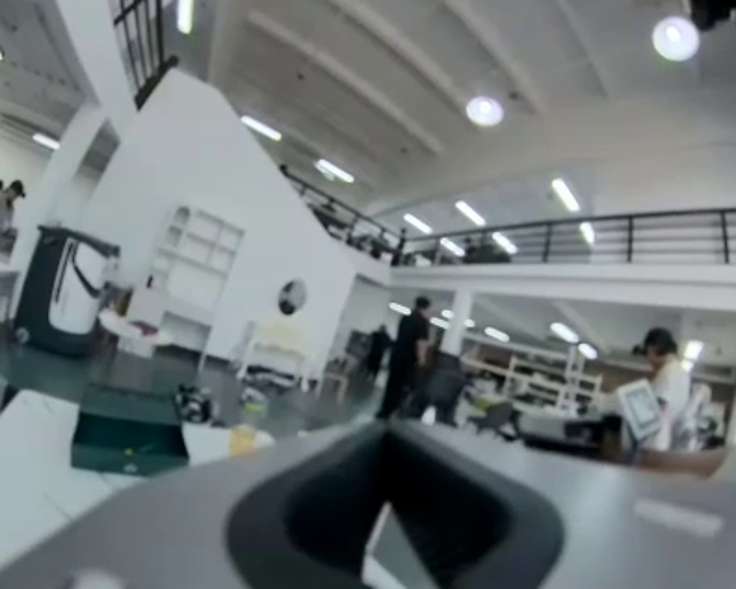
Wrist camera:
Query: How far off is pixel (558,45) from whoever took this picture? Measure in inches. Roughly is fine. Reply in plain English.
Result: The camera sees pixel (558,45) at a depth of 115 inches.
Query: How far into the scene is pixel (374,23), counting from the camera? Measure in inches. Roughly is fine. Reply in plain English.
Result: The depth of pixel (374,23) is 144 inches.
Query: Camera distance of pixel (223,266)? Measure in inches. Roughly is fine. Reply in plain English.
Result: From where the picture was taken, pixel (223,266) is about 133 inches away.
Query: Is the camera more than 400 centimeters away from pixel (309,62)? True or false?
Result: True
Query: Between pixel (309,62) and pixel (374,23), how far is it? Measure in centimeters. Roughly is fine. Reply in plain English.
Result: Between pixel (374,23) and pixel (309,62), the distance is 179 centimeters.
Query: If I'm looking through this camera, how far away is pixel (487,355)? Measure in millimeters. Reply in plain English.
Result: From the lens, pixel (487,355) is about 7479 millimeters away.
